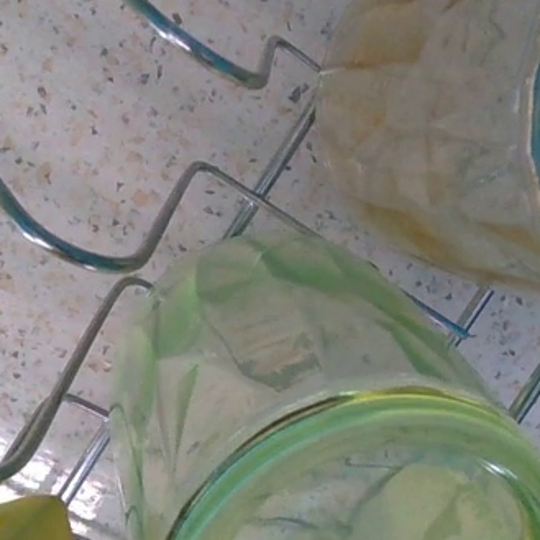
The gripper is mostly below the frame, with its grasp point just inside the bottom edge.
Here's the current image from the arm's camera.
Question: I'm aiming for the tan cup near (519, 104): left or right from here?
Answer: Right, as far as I can tell.

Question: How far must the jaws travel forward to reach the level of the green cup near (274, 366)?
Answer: Something like 0.7 cm.

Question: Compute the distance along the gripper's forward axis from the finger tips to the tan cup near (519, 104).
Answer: Around 1.0 cm forward.

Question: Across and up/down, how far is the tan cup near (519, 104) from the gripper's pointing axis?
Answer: You'd move 2.3 cm right and 5.8 cm up.

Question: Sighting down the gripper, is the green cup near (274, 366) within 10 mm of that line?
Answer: No.

